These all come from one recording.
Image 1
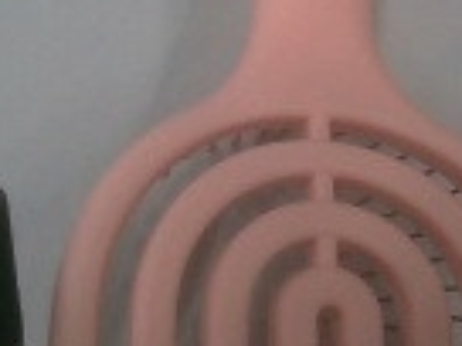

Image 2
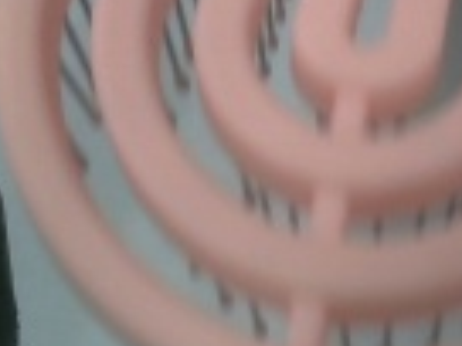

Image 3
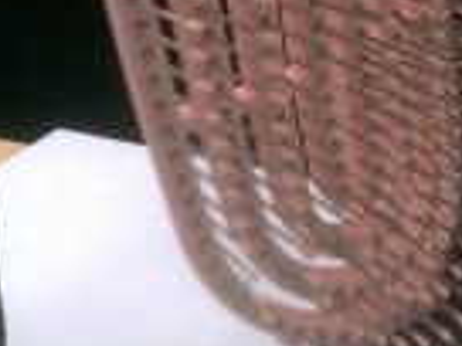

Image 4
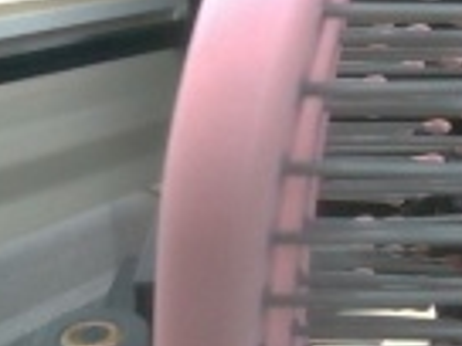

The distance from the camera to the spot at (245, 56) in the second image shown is 77 mm.
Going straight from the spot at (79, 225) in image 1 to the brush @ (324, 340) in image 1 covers 37 mm.
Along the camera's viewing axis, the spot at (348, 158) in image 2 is 74 mm out.
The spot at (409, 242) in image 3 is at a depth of 142 mm.
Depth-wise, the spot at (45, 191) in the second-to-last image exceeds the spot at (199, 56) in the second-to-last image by 405 mm.
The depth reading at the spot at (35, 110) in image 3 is 1616 mm.
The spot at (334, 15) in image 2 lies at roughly 77 mm from the camera.
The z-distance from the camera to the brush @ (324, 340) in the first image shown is 102 mm.
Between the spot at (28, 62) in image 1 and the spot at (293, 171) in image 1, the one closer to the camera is the spot at (293, 171) in image 1.
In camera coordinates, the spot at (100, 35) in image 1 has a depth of 143 mm.
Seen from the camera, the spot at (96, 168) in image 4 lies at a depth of 1656 mm.
